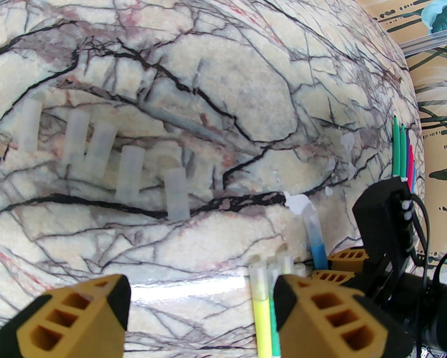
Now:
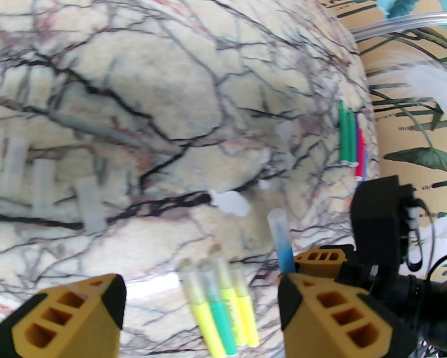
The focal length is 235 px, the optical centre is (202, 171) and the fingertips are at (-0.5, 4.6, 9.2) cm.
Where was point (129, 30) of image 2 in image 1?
[213, 35]
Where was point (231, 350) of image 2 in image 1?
[276, 351]
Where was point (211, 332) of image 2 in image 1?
[264, 330]
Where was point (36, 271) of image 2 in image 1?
[106, 256]
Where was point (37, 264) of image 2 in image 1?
[110, 249]
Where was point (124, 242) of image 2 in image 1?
[203, 234]
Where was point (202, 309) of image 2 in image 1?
[263, 306]
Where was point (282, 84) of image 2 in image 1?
[346, 97]
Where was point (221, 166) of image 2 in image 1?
[294, 170]
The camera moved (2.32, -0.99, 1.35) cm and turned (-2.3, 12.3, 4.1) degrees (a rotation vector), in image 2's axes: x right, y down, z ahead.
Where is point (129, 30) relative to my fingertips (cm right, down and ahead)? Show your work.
Match in image 1: (213, 35)
Lens distortion: too large to triangulate
Depth by eye ≈ 16.0 cm
Right of the camera ≈ -6.1 cm
Down from the camera ≈ -11.8 cm
Offset = (right, down, depth) - fingertips = (-6.1, -11.8, 16.0) - (-0.5, 4.6, 9.2) = (-5.6, -16.4, 6.8) cm
Is that point where the fingertips would close? no
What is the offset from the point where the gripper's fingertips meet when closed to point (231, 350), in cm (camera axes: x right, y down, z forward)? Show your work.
Match in image 1: (276, 351)
Lens distortion: too large to triangulate
Depth by eye ≈ 19.6 cm
Right of the camera ≈ 3.1 cm
Down from the camera ≈ 19.7 cm
Offset = (right, down, depth) - fingertips = (3.1, 19.7, 19.6) - (-0.5, 4.6, 9.2) = (3.6, 15.1, 10.4) cm
Is that point where the fingertips would close? no
